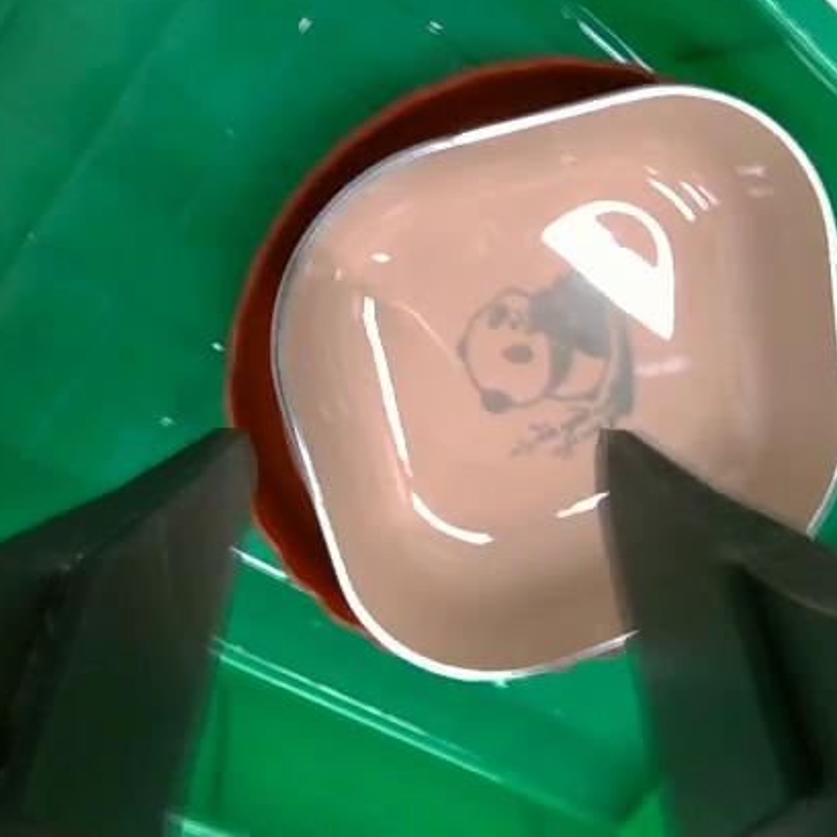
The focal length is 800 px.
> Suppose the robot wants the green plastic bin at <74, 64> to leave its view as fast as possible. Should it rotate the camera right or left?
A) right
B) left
A
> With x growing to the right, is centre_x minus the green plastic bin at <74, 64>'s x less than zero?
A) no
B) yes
A
